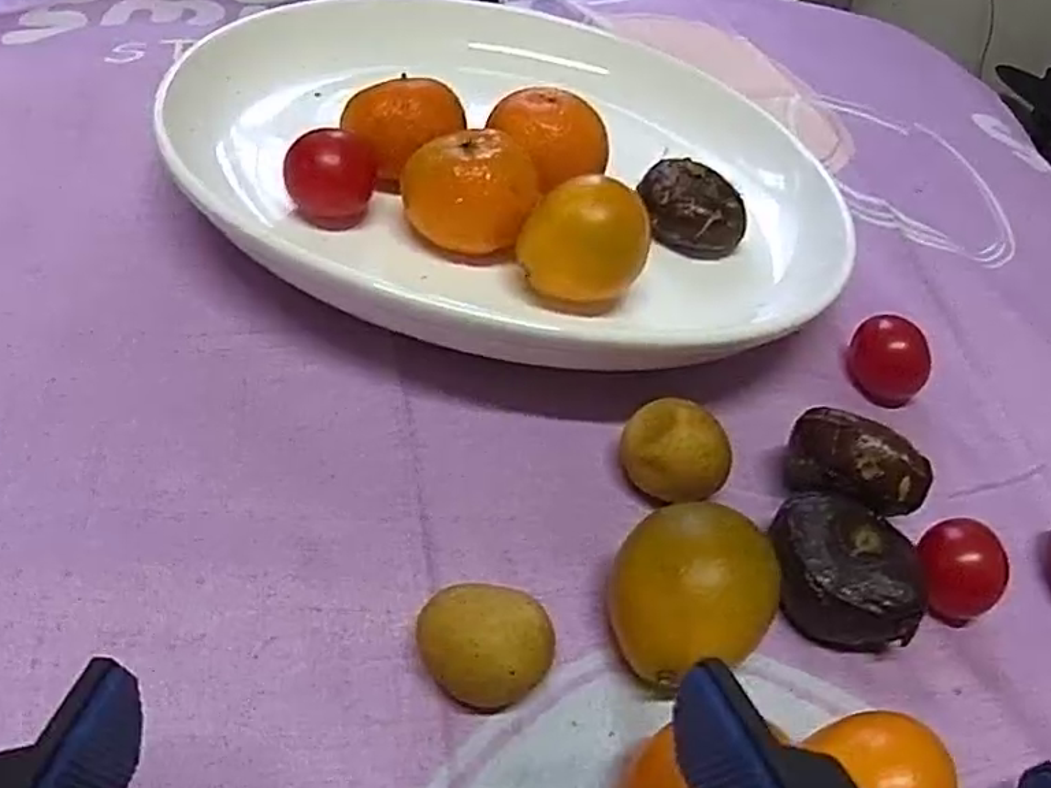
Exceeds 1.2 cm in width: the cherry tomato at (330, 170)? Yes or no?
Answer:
Yes
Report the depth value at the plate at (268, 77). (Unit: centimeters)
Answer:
31.6 cm
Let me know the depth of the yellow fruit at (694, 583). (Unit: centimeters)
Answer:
16.2 cm
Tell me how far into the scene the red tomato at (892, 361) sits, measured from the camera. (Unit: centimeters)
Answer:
24.8 cm
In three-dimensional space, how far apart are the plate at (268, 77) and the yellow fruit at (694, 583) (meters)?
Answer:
0.263 m
